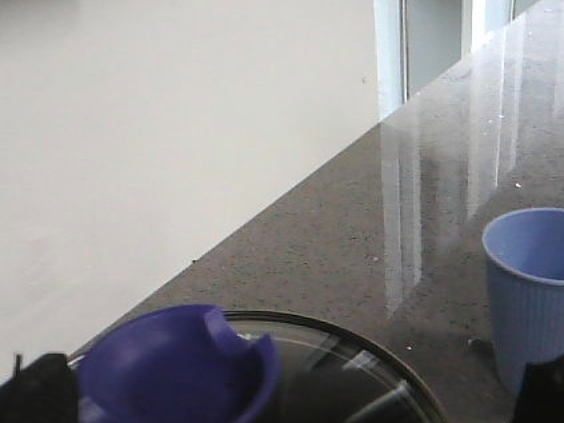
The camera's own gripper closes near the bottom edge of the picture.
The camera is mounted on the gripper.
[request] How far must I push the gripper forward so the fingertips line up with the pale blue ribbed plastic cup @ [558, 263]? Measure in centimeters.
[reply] around 29.1 cm
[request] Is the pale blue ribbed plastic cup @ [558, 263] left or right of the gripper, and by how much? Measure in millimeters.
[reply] 172 mm right
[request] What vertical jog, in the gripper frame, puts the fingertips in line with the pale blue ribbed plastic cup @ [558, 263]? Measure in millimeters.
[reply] 106 mm down
